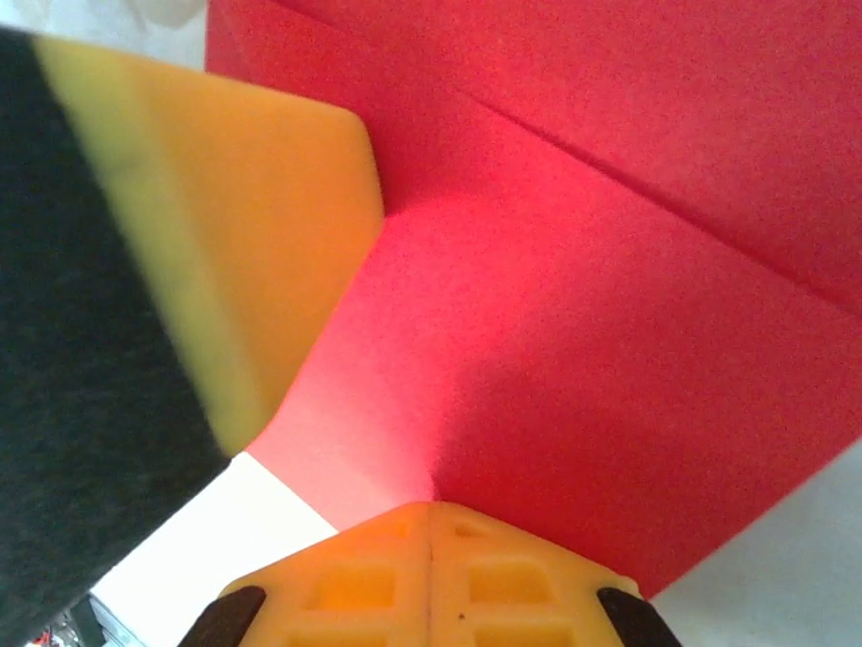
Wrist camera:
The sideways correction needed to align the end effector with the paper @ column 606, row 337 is 2.0 centimetres to the right.
